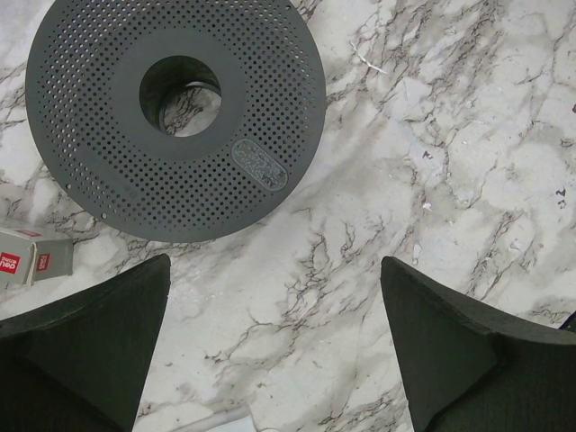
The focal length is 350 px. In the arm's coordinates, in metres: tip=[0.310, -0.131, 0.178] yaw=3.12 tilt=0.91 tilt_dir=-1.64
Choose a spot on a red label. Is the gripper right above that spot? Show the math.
Red label: pixel (9, 261)
Where the gripper would land: (271, 247)
Offset right in the image ≈ -0.183 m
Offset up in the image ≈ -0.007 m
Image right, in the arm's axes = (cos(yaw), sin(yaw)) = (cos(3.12), sin(3.12)) = (-1.000, 0.022)
Image up, in the arm's axes = (-sin(yaw), cos(yaw)) = (-0.022, -1.000)
Move = offset right × image right + offset up × image up = -0.183 × (-1.000, 0.022) + (-0.007) × (-0.022, -1.000) = (0.183, 0.003) m
Goal = tip + move = (0.310, -0.131) + (0.183, 0.003) = (0.493, -0.128) m
Length of the move = √(0.183² + 0.003²) = 0.183 m
Lined up (within 0.02 m)? 0.183 ≥ 0.02, so no
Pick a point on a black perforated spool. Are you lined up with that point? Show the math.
Black perforated spool: pixel (160, 186)
Where the gripper would land: (271, 247)
Offset right in the image ≈ -0.076 m
Offset up in the image ≈ 0.044 m
Image right, in the arm's axes = (cos(yaw), sin(yaw)) = (cos(3.12), sin(3.12)) = (-1.000, 0.022)
Image up, in the arm's axes = (-sin(yaw), cos(yaw)) = (-0.022, -1.000)
Move = offset right × image right + offset up × image up = -0.076 × (-1.000, 0.022) + 0.044 × (-0.022, -1.000) = (0.075, -0.046) m
Goal = tip + move = (0.310, -0.131) + (0.075, -0.046) = (0.385, -0.177) m
Length of the move = √(0.075² + (-0.046)²) = 0.088 m
Lined up (within 0.02 m)? 0.088 ≥ 0.02, so no
